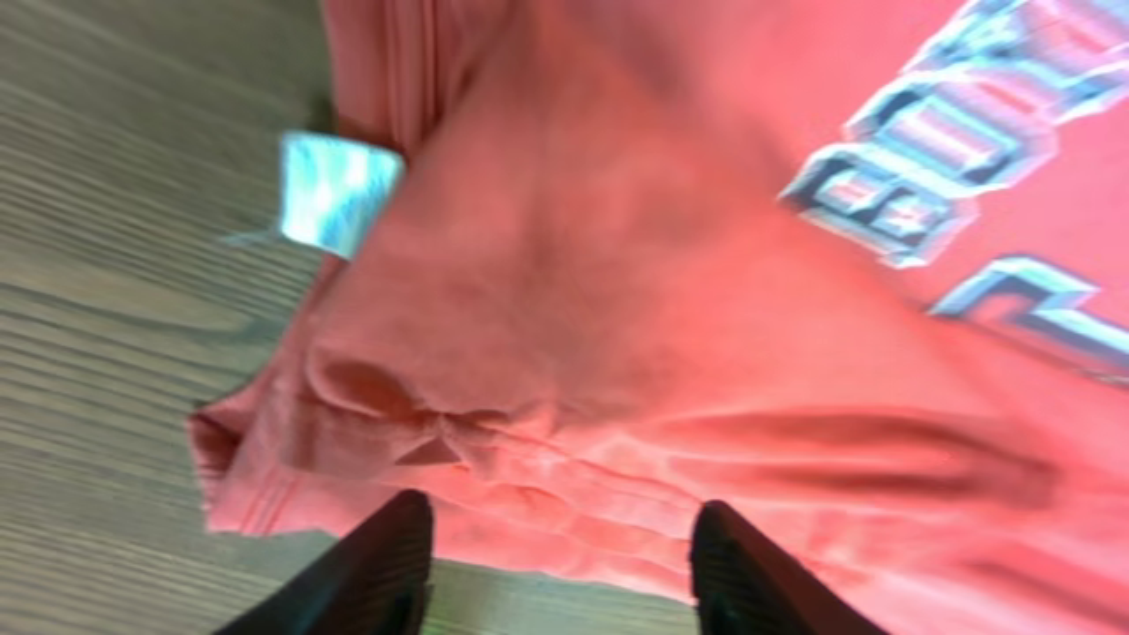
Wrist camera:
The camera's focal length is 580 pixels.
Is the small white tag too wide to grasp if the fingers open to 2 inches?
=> No
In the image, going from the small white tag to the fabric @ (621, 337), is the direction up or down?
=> down
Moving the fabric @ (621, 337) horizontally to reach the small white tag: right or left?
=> left
